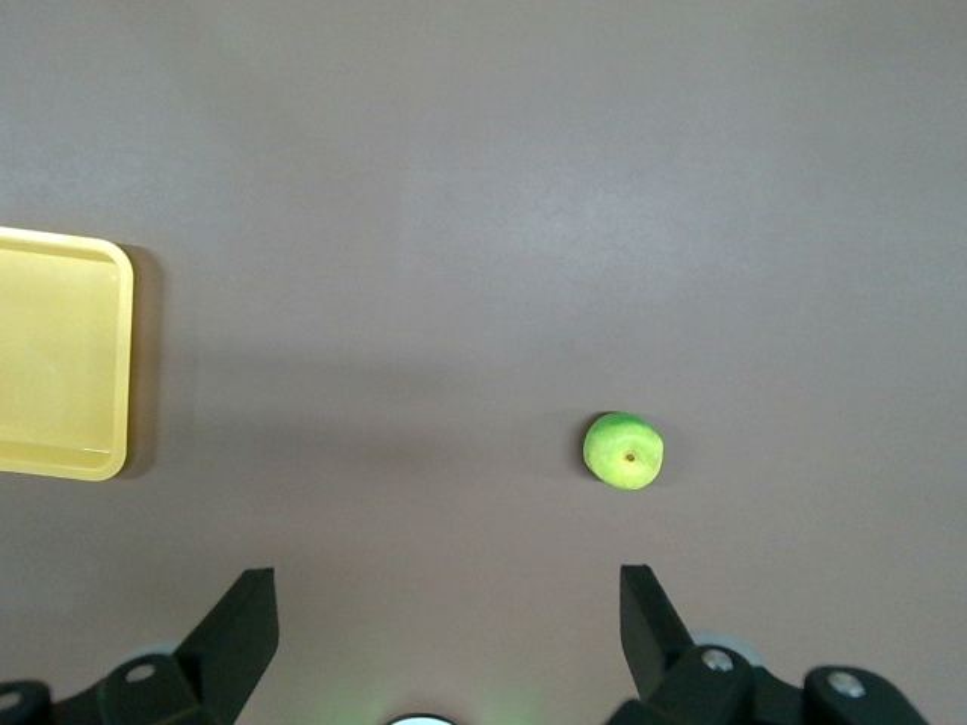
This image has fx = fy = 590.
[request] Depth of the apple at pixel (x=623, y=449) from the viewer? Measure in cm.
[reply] approx. 59.8 centimeters
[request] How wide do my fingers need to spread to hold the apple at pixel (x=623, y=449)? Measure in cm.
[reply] approx. 8.4 centimeters
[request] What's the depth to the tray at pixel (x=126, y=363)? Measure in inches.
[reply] approx. 24.3 inches
